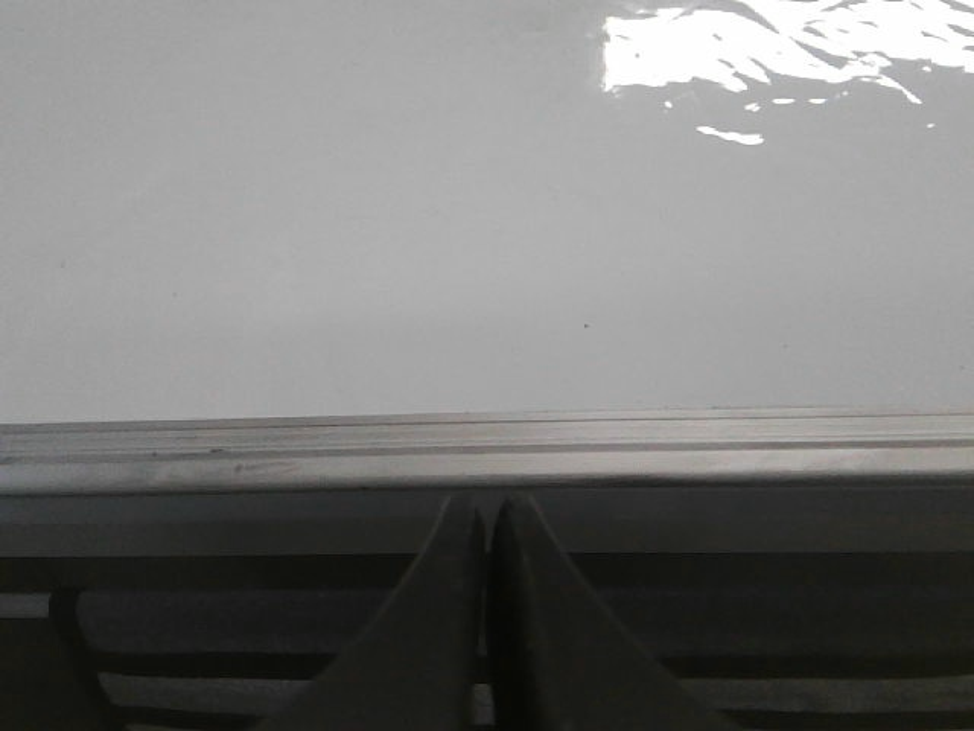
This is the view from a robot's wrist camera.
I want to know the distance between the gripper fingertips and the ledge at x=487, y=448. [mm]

92 mm

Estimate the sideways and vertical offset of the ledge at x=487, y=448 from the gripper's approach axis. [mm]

right by 2 mm, down by 31 mm

